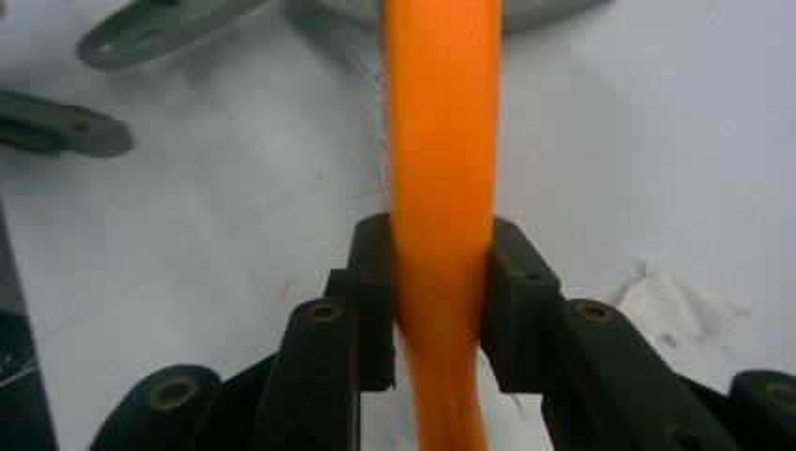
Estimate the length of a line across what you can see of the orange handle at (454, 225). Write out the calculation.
True size ≈ 2.1 cm
Edge pixels: (393, 225), (490, 225)
Size in pixels = 490 − 393 = 97 px
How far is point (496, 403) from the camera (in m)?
0.158
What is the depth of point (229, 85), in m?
0.216
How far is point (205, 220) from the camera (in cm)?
19.7
